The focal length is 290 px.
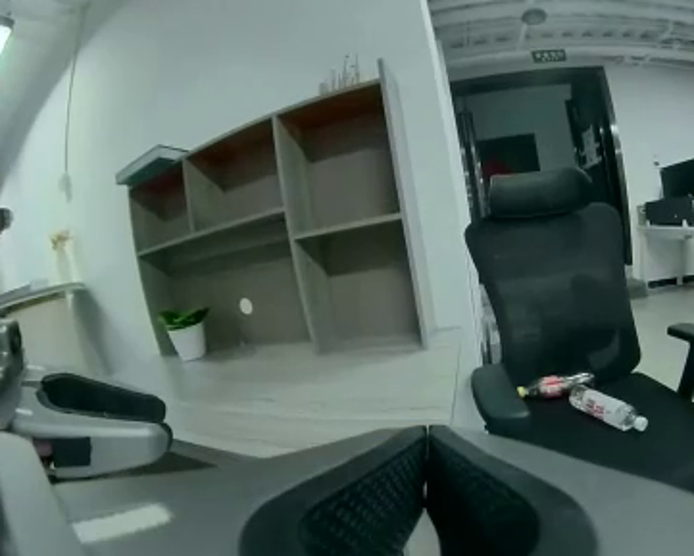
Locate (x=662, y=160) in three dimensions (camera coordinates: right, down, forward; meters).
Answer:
(3.070, -1.270, 1.749)

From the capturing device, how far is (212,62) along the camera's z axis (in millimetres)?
823

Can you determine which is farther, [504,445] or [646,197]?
[646,197]

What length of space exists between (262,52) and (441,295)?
0.835 meters

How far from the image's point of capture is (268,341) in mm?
891

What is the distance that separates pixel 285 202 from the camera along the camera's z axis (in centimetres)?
63.5

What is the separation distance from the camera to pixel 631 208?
1.985 meters

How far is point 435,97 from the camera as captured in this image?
0.583 metres

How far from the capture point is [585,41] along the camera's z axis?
1.781 meters

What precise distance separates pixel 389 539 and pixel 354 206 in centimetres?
67.4

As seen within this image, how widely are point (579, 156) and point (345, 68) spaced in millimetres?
3438

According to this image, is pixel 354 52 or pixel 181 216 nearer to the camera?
pixel 354 52

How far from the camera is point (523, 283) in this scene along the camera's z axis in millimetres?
748

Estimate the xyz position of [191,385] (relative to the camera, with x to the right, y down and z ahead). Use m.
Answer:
(-0.365, 0.239, 0.647)

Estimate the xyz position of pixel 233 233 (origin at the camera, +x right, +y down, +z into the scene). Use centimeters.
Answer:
(-32.5, -12.4, 84.7)

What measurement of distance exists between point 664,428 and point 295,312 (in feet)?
3.174

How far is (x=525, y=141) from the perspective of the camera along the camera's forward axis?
278.4cm

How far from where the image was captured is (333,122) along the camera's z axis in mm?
684

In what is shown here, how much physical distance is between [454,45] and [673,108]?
246.4 cm

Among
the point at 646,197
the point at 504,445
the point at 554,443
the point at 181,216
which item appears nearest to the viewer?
the point at 504,445

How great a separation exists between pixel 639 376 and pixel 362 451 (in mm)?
972

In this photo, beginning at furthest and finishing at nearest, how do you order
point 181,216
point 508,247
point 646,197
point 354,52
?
point 646,197 > point 181,216 > point 508,247 > point 354,52

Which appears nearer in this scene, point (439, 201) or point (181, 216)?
point (439, 201)
